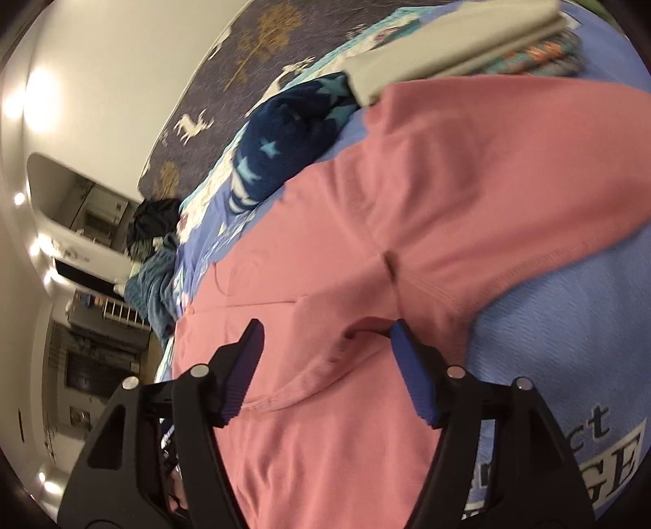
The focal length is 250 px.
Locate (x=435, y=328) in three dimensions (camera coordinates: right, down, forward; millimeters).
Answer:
(54, 35, 112)

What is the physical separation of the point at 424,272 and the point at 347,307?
0.153 feet

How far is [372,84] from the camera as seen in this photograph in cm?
15.0

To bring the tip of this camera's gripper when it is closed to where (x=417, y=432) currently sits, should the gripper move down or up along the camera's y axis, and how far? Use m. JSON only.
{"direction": "down", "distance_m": 0.050}

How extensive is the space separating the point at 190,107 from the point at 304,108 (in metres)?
1.077

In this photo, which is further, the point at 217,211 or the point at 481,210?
the point at 217,211

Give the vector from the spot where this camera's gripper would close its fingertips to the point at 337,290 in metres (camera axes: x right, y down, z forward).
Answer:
(0.005, -0.018, 0.015)

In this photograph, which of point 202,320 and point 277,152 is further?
point 202,320

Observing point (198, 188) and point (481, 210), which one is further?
point (198, 188)

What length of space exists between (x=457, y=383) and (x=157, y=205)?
1.476 metres

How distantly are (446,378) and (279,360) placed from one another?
14.3 centimetres

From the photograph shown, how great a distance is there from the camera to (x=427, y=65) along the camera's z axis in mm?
122

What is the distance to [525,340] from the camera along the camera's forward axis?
82 millimetres

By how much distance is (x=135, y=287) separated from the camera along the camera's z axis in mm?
1042

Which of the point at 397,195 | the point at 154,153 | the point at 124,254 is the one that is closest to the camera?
the point at 397,195

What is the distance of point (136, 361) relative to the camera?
135.21 inches

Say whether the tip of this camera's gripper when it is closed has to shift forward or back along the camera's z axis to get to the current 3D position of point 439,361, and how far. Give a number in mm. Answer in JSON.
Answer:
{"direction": "back", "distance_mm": 52}

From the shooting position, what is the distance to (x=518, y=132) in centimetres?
10.4

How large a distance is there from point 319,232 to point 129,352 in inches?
205.22

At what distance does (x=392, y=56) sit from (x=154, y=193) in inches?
62.00

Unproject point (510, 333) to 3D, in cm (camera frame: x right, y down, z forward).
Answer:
(8.5, 3.5, 8.8)

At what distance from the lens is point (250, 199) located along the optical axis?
0.413 meters

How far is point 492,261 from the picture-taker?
0.102m

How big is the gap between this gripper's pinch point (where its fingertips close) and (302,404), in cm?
7.1

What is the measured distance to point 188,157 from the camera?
3.440 feet

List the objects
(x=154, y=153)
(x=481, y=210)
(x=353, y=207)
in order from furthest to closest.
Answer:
1. (x=154, y=153)
2. (x=353, y=207)
3. (x=481, y=210)

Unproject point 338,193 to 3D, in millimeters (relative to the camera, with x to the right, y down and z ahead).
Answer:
(11, -55, 209)
